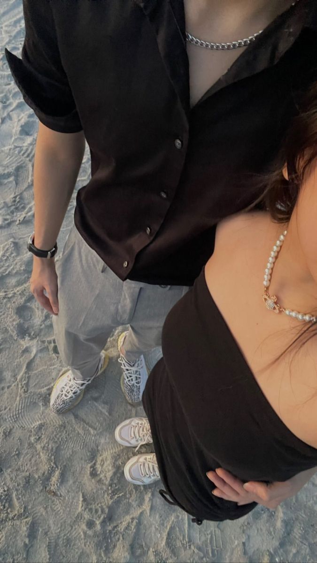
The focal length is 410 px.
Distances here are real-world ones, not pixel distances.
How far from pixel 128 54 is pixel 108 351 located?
128 cm

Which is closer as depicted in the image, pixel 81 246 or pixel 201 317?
pixel 201 317

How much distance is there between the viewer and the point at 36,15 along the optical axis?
0.58 metres

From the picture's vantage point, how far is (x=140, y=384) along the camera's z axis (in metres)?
1.55

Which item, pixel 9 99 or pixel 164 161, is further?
pixel 9 99

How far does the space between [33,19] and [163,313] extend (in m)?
0.69

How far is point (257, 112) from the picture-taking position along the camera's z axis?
0.59 m

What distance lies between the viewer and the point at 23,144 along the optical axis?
220 cm

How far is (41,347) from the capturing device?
166 cm

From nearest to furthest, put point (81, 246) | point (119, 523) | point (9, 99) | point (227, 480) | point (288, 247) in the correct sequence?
point (288, 247), point (227, 480), point (81, 246), point (119, 523), point (9, 99)

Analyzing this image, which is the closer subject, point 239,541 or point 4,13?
point 239,541

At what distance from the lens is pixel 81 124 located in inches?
30.0

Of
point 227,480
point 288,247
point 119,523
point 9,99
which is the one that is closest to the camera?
point 288,247

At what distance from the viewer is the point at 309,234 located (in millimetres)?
537

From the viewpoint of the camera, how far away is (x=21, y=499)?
139 centimetres

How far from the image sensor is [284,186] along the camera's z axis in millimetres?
661

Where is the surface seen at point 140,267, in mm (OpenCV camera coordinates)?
(-38, -31, 877)

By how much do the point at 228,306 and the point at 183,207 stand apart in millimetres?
196

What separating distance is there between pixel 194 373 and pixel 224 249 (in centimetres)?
24

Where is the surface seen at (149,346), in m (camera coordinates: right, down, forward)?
(-0.03, 0.21, 1.31)

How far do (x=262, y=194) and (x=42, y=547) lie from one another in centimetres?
132

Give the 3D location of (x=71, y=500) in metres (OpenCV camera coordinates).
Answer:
(-0.30, 0.75, 1.40)

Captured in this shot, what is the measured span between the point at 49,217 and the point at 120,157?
0.31 m
